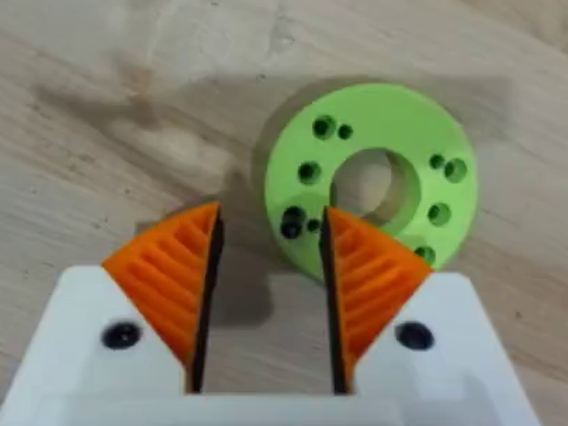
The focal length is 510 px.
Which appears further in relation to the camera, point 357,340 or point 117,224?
point 117,224

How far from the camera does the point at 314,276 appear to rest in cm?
21.3

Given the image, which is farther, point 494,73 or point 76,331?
point 494,73

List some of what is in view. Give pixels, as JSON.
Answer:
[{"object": "lime-green ring", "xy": [404, 148]}]

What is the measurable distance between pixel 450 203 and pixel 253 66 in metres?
0.10

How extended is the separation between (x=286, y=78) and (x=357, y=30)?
3.6 cm

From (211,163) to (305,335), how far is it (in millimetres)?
86

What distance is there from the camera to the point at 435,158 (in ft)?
0.69

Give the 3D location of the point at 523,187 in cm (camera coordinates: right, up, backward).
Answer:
(10.8, 1.2, -23.6)

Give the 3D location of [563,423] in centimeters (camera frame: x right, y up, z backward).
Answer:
(13.6, -10.3, -25.8)

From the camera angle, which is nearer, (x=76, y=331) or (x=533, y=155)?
(x=76, y=331)

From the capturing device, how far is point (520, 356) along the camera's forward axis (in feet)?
0.82

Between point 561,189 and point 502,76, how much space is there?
59mm

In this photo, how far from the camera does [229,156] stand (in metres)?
0.21

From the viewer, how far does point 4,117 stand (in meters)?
0.20

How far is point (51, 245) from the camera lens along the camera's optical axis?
0.21m

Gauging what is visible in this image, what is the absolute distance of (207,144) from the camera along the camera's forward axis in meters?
0.21

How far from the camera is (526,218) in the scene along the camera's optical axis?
0.24m
